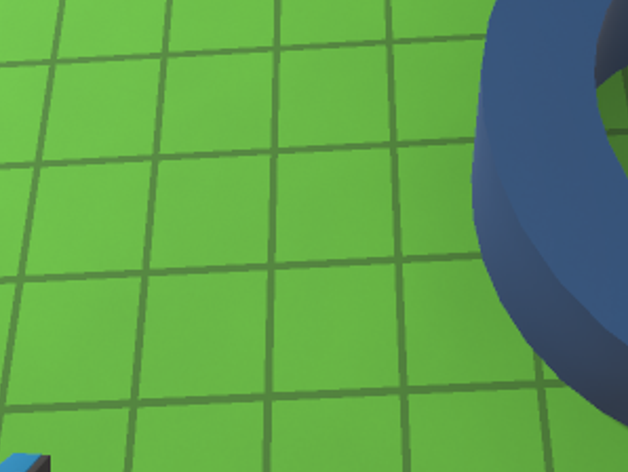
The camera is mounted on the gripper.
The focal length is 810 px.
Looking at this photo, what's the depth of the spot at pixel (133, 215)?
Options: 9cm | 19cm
19cm
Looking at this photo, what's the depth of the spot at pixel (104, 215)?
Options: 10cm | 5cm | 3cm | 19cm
19cm
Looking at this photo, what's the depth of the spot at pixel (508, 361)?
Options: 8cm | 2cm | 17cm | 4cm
17cm
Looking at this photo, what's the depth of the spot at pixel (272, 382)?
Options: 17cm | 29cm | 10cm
17cm
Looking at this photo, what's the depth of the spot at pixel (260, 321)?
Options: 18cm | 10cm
18cm
